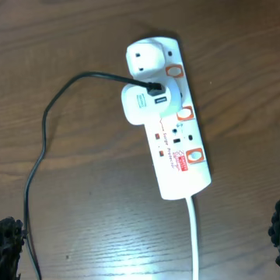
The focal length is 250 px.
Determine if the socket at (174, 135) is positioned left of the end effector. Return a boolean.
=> false
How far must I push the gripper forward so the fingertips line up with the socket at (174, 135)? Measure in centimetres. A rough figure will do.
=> 22
